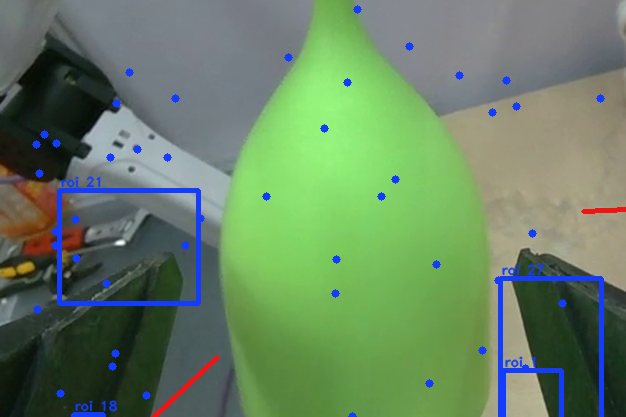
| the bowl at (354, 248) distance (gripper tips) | 0.8 cm. |
